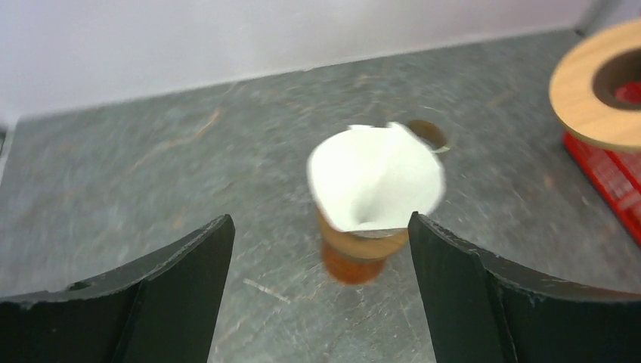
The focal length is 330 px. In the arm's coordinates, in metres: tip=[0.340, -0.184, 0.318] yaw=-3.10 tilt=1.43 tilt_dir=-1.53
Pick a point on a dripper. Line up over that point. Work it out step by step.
Dripper: at (356, 261)
Going straight down, the gripper lands at: (319, 324)
Gap right in the image ≈ 0.036 m
Gap up in the image ≈ 0.039 m
Image right, in the arm's axes = (cos(yaw), sin(yaw)) = (cos(-3.10), sin(-3.10)) = (-0.999, -0.042)
Image up, in the arm's axes = (-sin(yaw), cos(yaw)) = (0.042, -0.999)
Move = gap right · image right + gap up · image up = 0.036 · (-0.999, -0.042) + 0.039 · (0.042, -0.999) = (-0.034, -0.040) m
Goal = tip + move = (0.340, -0.184) + (-0.034, -0.040) = (0.306, -0.224) m
Distance to move = √((-0.034)² + (-0.040)²) = 0.052 m
Lined up before the move (within 0.02 m)? 0.052 ≥ 0.02, so no
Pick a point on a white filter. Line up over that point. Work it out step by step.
White filter: at (376, 178)
Going straight down, the gripper lands at: (319, 324)
Gap right in the image ≈ 0.045 m
Gap up in the image ≈ 0.082 m
Image right, in the arm's axes = (cos(yaw), sin(yaw)) = (cos(-3.10), sin(-3.10)) = (-0.999, -0.042)
Image up, in the arm's axes = (-sin(yaw), cos(yaw)) = (0.042, -0.999)
Move = gap right · image right + gap up · image up = 0.045 · (-0.999, -0.042) + 0.082 · (0.042, -0.999) = (-0.042, -0.084) m
Goal = tip + move = (0.340, -0.184) + (-0.042, -0.084) = (0.298, -0.268) m
Distance to move = √((-0.042)² + (-0.084)²) = 0.094 m
Lined up before the move (within 0.02 m)? 0.094 ≥ 0.02, so no
